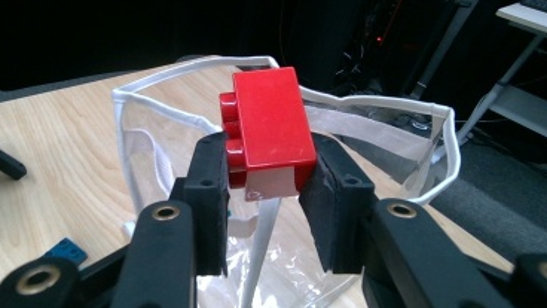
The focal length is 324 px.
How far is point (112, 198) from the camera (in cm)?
39.7
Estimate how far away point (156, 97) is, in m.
0.572
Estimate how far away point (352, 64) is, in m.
1.902
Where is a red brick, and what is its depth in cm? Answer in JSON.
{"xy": [269, 130], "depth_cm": 9.4}
